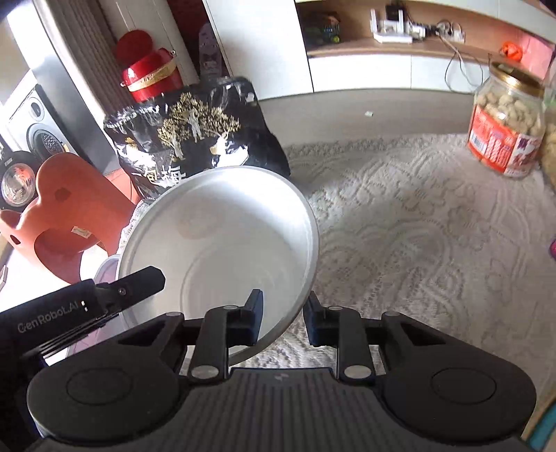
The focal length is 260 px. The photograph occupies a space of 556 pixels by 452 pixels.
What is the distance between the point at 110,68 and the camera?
896 millimetres

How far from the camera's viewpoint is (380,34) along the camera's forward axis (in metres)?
1.113

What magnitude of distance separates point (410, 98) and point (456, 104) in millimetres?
278

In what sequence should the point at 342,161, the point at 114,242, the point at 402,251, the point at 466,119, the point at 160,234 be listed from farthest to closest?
the point at 466,119 > the point at 114,242 > the point at 342,161 > the point at 402,251 > the point at 160,234

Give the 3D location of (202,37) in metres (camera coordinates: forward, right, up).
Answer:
(1.193, -0.488, 1.212)

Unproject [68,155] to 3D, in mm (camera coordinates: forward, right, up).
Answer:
(334, -387, 143)

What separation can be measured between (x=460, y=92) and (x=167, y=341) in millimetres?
1768

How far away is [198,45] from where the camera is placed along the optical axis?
1253mm

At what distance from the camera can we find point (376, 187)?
0.299 m

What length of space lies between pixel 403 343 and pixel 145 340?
3.19 inches

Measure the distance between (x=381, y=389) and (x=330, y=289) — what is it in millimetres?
191

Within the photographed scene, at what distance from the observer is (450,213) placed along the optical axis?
252mm

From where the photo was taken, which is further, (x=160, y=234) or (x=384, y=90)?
(x=384, y=90)

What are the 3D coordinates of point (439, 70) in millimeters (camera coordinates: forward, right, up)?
(1044, 889, 929)

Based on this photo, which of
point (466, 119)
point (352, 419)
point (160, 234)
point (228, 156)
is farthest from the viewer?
point (466, 119)

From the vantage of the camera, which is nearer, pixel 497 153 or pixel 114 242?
pixel 497 153

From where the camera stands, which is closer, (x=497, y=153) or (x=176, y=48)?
(x=497, y=153)

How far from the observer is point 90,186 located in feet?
1.269

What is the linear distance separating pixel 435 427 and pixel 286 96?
62.60 inches

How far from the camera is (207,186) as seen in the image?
0.175 m

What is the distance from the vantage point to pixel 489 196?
25.1 centimetres

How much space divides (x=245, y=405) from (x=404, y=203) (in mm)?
283

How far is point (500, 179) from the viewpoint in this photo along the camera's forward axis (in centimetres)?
26.1
